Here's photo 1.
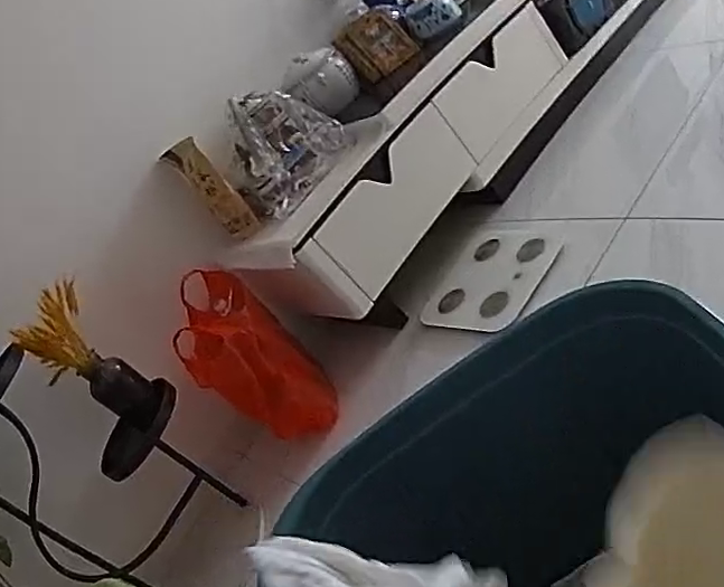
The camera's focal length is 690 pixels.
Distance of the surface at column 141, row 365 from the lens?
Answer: 1.63 m
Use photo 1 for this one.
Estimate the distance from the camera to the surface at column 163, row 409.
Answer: 1.40 m
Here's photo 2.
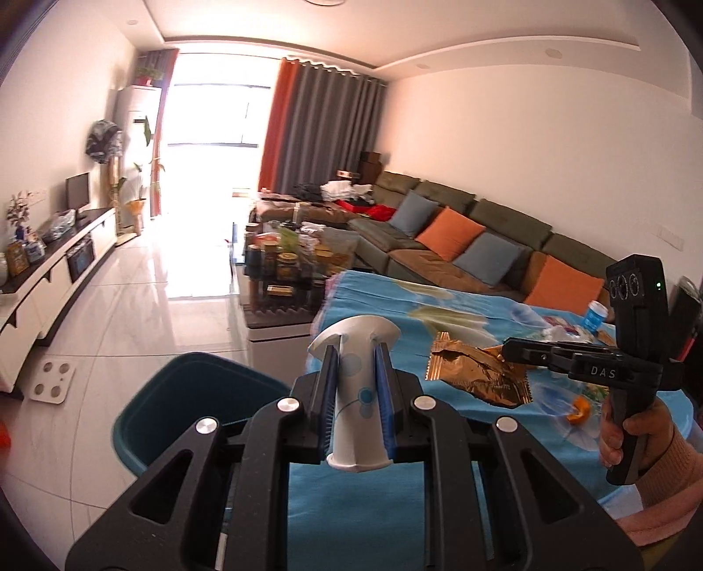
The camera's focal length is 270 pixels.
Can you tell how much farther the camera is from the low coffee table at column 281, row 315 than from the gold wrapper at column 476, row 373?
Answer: 0.76 m
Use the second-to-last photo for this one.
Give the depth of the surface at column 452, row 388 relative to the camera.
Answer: 0.28 m
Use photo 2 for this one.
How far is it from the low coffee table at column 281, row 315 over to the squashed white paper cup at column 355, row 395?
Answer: 0.88 m
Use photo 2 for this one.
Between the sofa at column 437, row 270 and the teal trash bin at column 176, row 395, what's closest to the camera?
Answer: The teal trash bin
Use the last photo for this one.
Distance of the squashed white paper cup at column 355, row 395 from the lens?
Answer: 0.11 m
